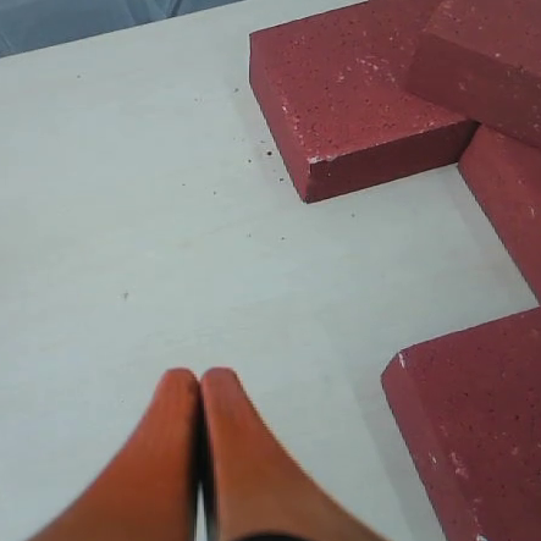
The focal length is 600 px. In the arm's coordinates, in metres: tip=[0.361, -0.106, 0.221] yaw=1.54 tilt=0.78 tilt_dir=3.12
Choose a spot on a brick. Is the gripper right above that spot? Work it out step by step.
Brick: pixel (349, 131)
Where the gripper would land: (201, 488)
Error right in the picture ≈ 0.094 m
Error up in the picture ≈ 0.206 m
Picture right, in the arm's axes = (cos(yaw), sin(yaw)) = (cos(1.54), sin(1.54)) = (0.031, 1.000)
Picture up, in the arm's axes = (-sin(yaw), cos(yaw)) = (-1.000, 0.031)
Move = error right × picture right + error up × picture up = 0.094 × (0.031, 1.000) + 0.206 × (-1.000, 0.031) = (-0.203, 0.100) m
New position = tip + move = (0.361, -0.106) + (-0.203, 0.100) = (0.158, -0.006) m
Distance to move = √((-0.203)² + 0.100²) = 0.226 m
Lined up (within 0.02 m)? 0.226 ≥ 0.02, so no
